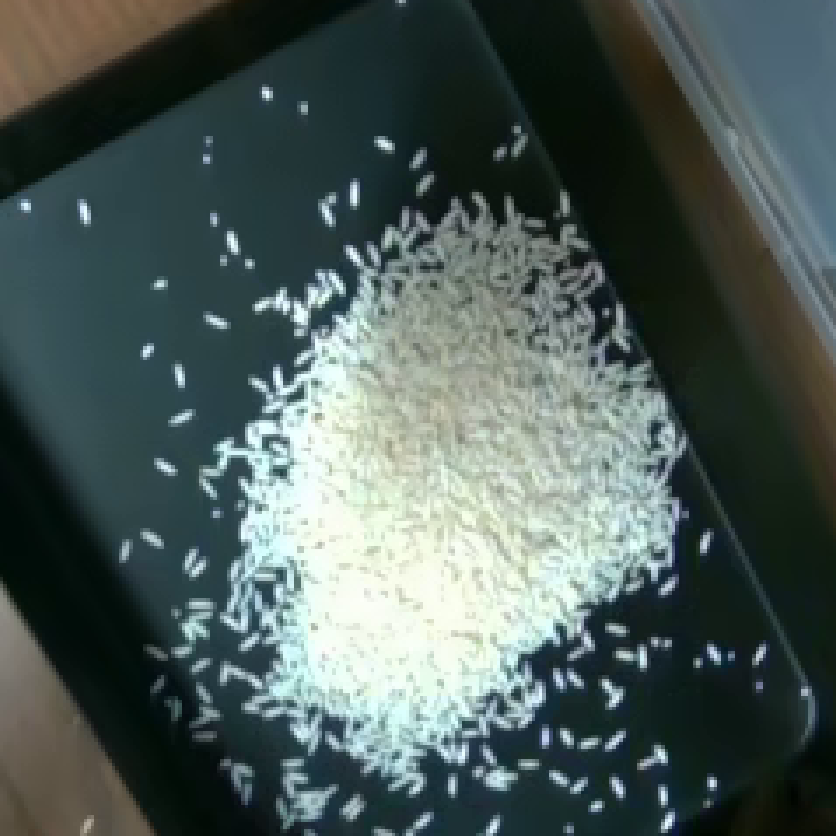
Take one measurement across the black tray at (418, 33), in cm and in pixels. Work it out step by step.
Actual size: about 19.7 cm
Edges: (76, 692), (730, 335)
Size in pixels = sqrt((730 - 76)^2 + (692 - 335)^2) = 745 px
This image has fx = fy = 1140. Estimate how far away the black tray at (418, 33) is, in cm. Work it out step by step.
Depth = focal length * actual size / size in pixels = 1140 * 19.7 / 745 = 30.1 cm
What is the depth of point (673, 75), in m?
0.306
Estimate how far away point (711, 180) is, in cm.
31.3
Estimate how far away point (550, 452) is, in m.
0.315
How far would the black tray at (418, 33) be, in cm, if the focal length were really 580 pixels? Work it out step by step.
Depth = focal length * actual size / size in pixels = 580 * 19.7 / 745 = 15.3 cm
